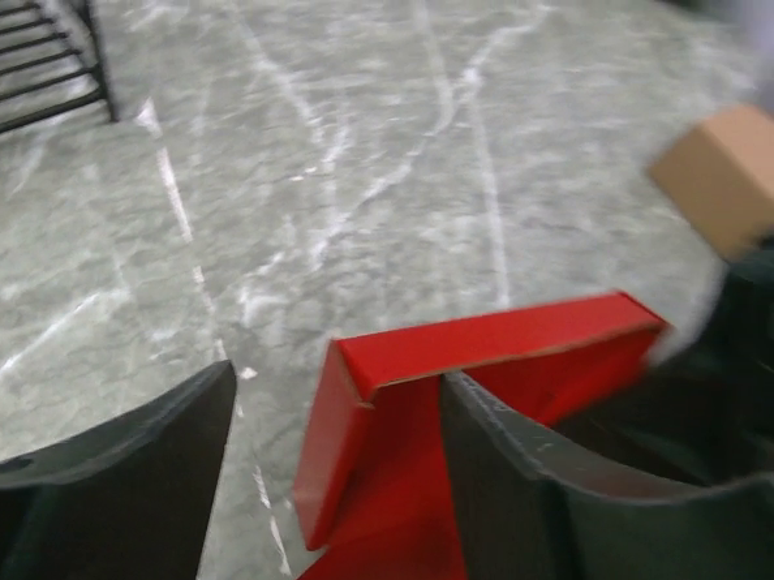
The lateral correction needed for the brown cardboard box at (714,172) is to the right.
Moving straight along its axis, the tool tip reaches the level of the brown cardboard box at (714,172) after 8 in.
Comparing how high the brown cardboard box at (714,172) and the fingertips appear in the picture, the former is higher.
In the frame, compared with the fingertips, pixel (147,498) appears lower.
